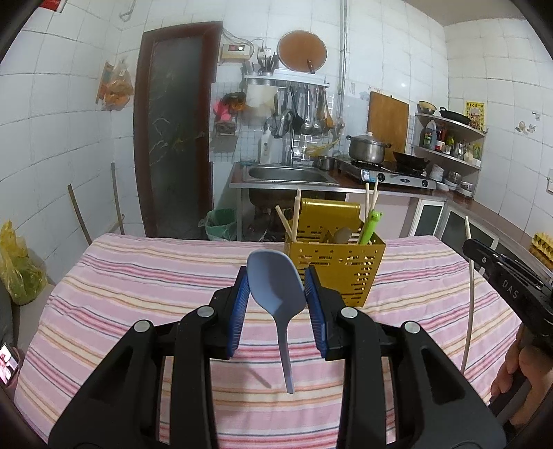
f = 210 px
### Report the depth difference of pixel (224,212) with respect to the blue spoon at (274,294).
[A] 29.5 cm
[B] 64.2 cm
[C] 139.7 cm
[C]

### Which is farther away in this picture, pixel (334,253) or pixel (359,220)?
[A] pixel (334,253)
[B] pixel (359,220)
[B]

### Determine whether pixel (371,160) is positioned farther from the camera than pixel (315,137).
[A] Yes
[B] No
[B]

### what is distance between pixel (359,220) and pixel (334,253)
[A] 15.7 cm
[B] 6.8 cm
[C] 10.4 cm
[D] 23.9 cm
[C]

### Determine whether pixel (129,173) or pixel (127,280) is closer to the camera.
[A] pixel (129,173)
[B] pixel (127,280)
[B]

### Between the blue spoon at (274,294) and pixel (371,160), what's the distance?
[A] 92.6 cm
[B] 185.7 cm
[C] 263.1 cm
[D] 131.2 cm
[D]

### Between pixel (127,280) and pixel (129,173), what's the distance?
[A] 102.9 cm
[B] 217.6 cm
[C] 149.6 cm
[C]

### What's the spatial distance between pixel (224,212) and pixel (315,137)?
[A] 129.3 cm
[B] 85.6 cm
[B]

